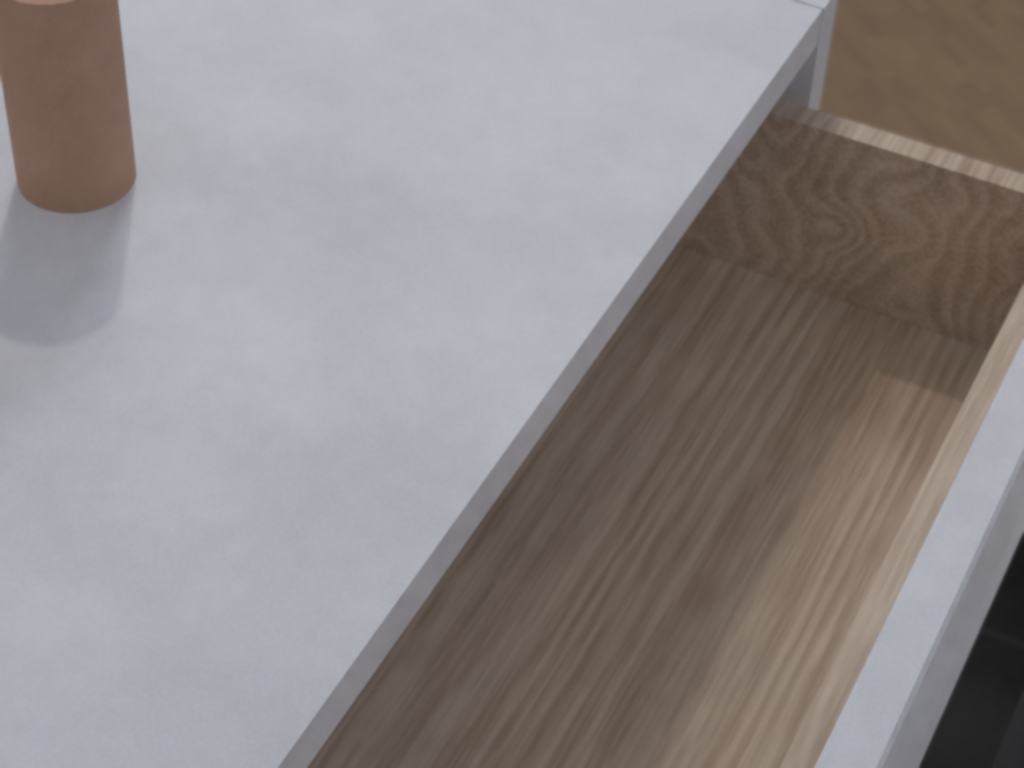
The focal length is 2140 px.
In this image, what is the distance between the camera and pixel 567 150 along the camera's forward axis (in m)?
0.543

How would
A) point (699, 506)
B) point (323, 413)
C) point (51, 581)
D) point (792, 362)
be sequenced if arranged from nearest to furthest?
1. point (51, 581)
2. point (323, 413)
3. point (699, 506)
4. point (792, 362)

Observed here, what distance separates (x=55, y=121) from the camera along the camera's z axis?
499 mm

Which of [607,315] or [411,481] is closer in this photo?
[411,481]

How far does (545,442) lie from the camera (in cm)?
58.7

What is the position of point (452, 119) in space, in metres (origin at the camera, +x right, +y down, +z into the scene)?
(-0.015, -0.068, 0.551)

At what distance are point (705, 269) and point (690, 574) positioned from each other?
0.123m

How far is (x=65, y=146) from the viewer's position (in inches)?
19.83

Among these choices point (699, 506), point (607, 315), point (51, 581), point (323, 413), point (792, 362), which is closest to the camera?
point (51, 581)

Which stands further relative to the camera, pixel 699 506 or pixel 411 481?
pixel 699 506

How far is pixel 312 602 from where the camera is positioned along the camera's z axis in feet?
1.414

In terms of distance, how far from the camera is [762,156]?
615 millimetres

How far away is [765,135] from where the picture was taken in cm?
61.0

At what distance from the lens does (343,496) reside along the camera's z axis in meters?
0.453

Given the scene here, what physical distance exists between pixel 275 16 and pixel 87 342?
137 millimetres

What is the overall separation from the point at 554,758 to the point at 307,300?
0.406 feet

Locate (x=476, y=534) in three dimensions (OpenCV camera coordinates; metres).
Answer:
(-0.009, 0.040, 0.561)

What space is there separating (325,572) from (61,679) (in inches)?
2.25

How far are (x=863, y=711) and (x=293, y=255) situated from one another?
174 mm

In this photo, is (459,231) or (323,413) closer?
(323,413)

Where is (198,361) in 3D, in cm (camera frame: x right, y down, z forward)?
(-7.1, -0.5, 48.1)

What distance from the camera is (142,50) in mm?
568

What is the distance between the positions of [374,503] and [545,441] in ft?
0.465
